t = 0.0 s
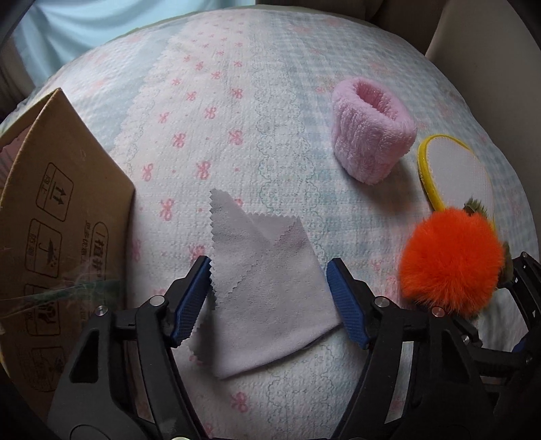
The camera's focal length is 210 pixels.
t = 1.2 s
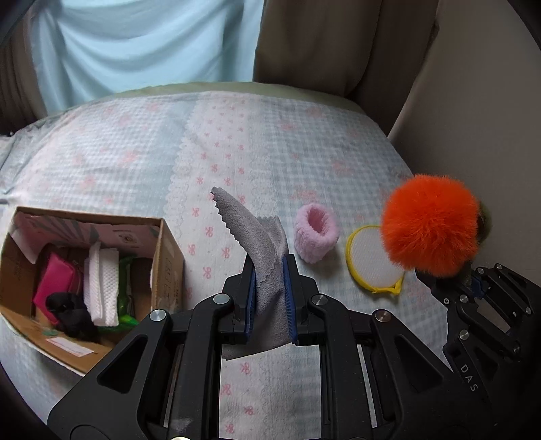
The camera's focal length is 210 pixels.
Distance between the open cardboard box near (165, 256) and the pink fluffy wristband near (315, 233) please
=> 17.3 centimeters.
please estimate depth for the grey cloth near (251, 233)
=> 11.0 centimeters.
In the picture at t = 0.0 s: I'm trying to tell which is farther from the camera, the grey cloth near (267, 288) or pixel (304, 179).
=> Pixel (304, 179).
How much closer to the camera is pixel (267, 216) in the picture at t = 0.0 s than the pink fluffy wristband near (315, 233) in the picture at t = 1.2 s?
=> 12.3 centimeters.
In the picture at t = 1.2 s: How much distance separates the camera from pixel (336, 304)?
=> 7.5 centimeters.
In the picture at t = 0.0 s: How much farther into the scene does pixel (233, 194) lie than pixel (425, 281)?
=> 4.6 centimeters.
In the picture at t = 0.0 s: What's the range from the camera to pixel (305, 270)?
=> 11.2 centimeters.
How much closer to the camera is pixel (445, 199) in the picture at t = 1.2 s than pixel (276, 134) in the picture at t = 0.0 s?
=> 6.7 centimeters.
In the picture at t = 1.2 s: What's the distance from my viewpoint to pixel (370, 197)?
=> 36.2 centimeters.
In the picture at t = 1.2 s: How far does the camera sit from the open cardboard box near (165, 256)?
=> 17.6 centimeters.
